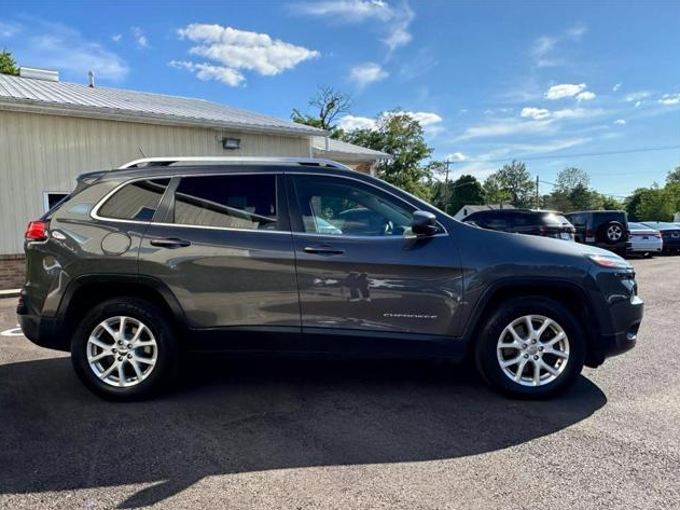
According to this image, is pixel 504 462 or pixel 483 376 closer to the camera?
pixel 504 462

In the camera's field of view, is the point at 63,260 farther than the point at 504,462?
Yes

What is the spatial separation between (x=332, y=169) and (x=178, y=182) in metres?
1.26

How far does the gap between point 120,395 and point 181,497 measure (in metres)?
1.49

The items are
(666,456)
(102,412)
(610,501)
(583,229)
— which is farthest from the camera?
(583,229)

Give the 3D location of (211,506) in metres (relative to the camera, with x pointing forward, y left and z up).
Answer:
(2.38, 0.66, -1.29)

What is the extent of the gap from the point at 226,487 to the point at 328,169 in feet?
7.82

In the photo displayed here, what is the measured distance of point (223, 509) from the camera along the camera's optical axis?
92.8 inches

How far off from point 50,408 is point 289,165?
2.64 m

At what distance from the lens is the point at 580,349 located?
3.64 m

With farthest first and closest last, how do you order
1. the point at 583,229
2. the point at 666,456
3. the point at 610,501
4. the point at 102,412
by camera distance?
the point at 583,229, the point at 102,412, the point at 666,456, the point at 610,501

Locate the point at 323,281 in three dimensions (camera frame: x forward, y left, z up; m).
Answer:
(3.53, 0.12, -0.20)

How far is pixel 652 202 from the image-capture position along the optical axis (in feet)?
190

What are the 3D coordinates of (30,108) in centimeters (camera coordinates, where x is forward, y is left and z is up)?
(922, 611, 289)

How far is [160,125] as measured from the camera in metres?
10.8

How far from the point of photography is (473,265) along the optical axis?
356 cm

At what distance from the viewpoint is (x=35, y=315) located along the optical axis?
374 centimetres

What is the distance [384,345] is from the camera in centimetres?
358

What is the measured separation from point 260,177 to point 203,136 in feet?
27.9

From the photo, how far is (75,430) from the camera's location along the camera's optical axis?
3.20m

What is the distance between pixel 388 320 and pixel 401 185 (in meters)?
39.6

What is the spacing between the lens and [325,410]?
11.6 ft
